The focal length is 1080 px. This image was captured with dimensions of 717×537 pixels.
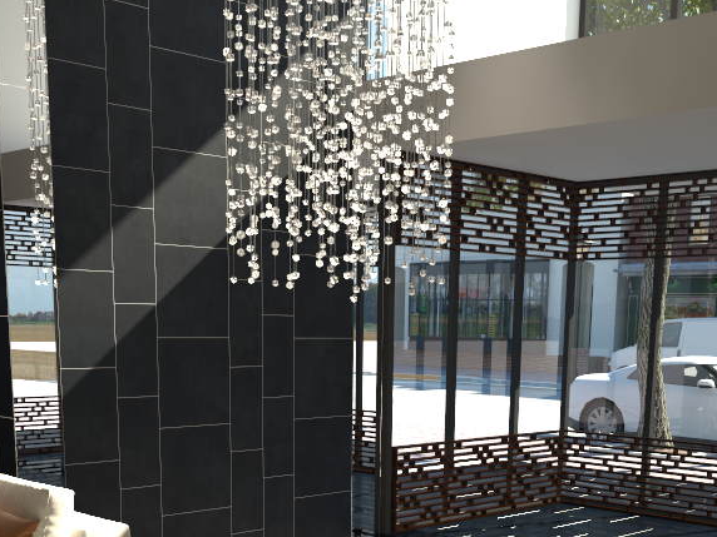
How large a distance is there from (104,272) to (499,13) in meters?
4.14

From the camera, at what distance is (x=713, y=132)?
7.17m

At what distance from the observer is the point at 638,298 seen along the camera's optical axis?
9272 millimetres

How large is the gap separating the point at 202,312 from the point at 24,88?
5.35 ft

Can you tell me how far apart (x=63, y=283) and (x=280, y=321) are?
1615 millimetres

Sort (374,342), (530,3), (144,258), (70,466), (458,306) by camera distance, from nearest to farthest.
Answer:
(70,466)
(144,258)
(374,342)
(458,306)
(530,3)

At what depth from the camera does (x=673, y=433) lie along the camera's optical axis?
892 cm

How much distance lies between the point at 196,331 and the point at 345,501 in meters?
1.80

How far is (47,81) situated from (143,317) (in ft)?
4.51

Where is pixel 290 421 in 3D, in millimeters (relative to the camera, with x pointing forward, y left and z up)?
(7507, 478, -1044)

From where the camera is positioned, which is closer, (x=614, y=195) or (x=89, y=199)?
(x=89, y=199)

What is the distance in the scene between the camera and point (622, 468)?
915 centimetres

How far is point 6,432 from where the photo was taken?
616cm

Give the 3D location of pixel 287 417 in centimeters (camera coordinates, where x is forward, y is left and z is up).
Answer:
(749, 49, -102)

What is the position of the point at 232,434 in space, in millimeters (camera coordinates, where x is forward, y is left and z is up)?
(7150, 839, -1086)

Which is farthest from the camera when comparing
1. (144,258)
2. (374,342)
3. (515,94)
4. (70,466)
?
(374,342)

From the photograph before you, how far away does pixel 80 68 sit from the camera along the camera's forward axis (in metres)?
6.54

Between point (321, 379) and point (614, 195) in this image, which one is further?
point (614, 195)

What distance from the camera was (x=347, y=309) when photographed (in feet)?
26.0

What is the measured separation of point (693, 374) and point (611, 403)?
824mm

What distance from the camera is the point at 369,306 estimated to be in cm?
807

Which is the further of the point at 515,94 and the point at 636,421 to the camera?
the point at 636,421

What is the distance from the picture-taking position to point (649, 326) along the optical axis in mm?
9169
